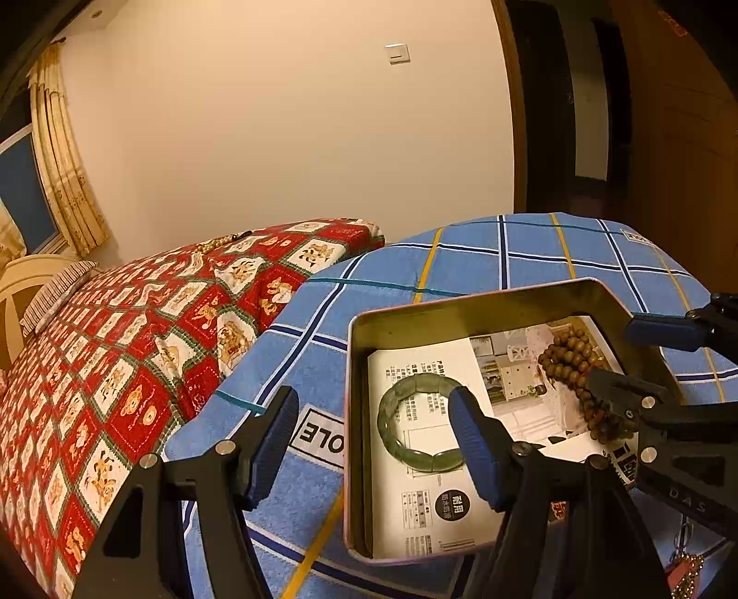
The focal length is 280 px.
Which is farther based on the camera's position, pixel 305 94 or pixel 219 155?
pixel 219 155

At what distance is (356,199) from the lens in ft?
4.25

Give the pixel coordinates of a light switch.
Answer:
(398, 53)

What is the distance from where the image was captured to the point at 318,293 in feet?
0.91

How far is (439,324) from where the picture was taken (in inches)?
7.83

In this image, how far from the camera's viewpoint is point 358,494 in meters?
0.12

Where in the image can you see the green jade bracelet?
(418, 424)

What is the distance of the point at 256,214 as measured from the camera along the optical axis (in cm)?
145.3

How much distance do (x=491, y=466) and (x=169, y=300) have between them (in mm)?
474

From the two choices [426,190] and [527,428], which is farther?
[426,190]

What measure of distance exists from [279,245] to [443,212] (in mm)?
1029

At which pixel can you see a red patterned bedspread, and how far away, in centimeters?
(139, 350), 27.6 centimeters

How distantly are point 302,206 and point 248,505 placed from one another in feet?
4.90

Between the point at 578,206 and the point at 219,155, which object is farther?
the point at 578,206

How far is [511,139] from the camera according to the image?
0.93m

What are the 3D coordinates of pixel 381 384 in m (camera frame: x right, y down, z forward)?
(0.006, 0.046, 0.191)

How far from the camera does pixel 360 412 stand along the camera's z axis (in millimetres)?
163

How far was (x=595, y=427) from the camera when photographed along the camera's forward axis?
0.13 meters

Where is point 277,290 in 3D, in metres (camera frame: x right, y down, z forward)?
(-0.115, -0.032, 0.334)

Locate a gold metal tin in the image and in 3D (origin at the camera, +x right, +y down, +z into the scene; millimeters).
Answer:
(485, 307), at (80, -7, 189)

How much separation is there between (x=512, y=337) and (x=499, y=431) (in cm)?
14.1

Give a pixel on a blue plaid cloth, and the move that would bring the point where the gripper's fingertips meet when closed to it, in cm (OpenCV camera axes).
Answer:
[461, 263], offset (9.3, -9.0, 14.7)
